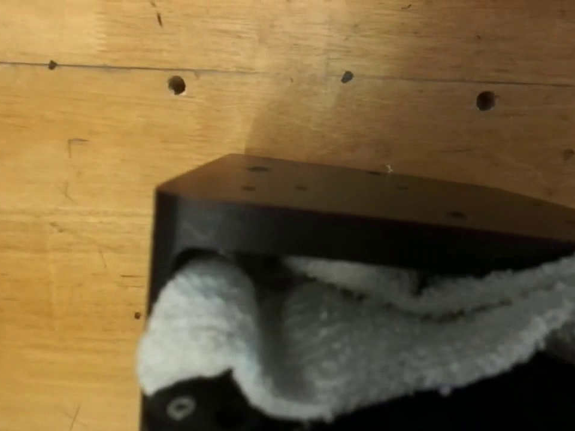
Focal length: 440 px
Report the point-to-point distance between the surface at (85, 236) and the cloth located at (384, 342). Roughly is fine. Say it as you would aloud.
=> two hundred eighteen millimetres
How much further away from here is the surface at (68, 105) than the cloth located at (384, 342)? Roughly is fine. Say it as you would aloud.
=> one hundred fifty-six millimetres
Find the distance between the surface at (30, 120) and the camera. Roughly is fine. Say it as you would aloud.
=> two hundred fifty-five millimetres
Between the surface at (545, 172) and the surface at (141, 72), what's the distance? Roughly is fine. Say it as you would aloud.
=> two hundred sixteen millimetres
